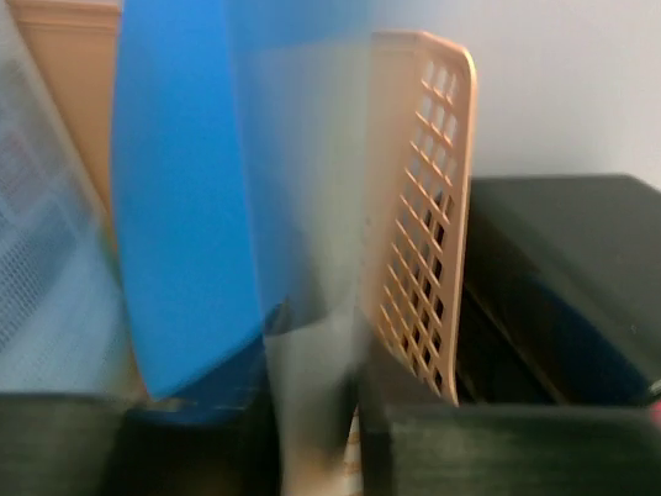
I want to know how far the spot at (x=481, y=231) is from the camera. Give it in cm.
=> about 30.2 centimetres
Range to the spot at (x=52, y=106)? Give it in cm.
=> about 27.4 centimetres
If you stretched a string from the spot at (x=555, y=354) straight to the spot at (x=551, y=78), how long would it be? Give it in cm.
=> about 21.8 centimetres
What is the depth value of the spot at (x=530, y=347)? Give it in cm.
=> about 24.2 centimetres
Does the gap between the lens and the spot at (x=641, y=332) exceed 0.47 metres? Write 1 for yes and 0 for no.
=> 0
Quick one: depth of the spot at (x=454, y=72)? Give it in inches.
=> about 10.7 inches
